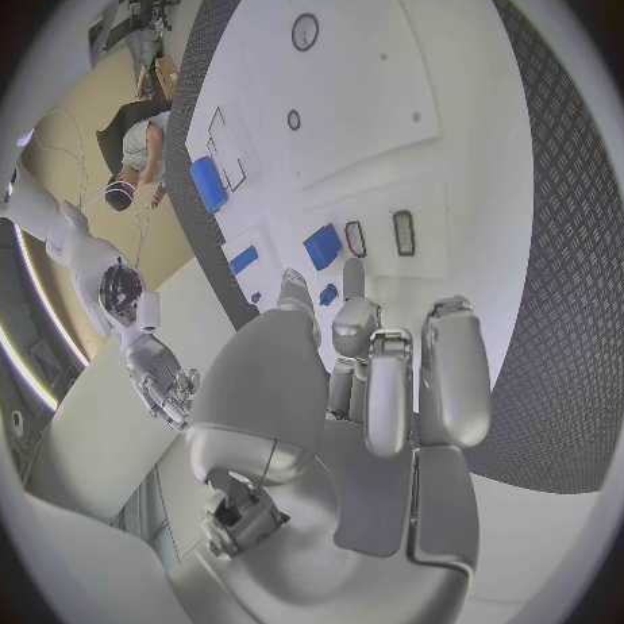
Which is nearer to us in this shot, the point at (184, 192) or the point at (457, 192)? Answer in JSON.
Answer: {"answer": "point at (457, 192)"}
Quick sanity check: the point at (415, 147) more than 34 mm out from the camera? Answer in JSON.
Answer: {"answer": true}
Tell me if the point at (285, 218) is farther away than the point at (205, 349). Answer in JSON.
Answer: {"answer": false}
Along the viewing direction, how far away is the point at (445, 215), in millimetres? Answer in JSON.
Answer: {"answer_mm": 80}
